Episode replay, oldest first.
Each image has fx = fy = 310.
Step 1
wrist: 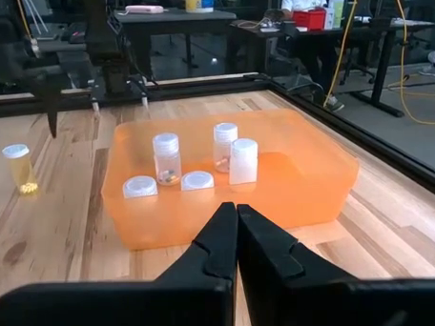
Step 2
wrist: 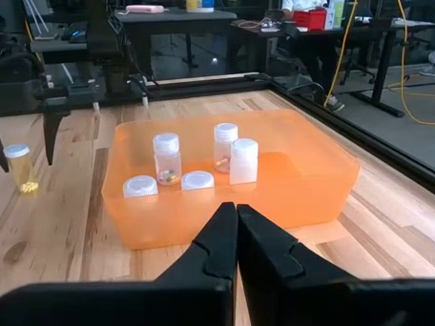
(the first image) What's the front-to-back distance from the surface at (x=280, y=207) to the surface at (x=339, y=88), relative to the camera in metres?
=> 3.25 m
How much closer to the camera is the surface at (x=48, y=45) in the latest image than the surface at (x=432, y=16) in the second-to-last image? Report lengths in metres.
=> 2.50 m
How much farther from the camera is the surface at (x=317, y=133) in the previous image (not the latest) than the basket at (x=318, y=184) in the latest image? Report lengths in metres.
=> 0.08 m
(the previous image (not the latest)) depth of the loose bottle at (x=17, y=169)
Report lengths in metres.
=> 0.38 m
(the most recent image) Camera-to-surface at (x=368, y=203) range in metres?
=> 0.37 m
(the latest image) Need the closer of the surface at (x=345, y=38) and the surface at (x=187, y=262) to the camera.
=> The surface at (x=187, y=262)
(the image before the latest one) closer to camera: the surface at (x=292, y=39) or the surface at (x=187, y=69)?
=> The surface at (x=292, y=39)
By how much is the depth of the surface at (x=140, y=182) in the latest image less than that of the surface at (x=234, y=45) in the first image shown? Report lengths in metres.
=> 2.89 m
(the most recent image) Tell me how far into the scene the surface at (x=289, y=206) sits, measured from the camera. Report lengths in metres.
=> 0.31 m
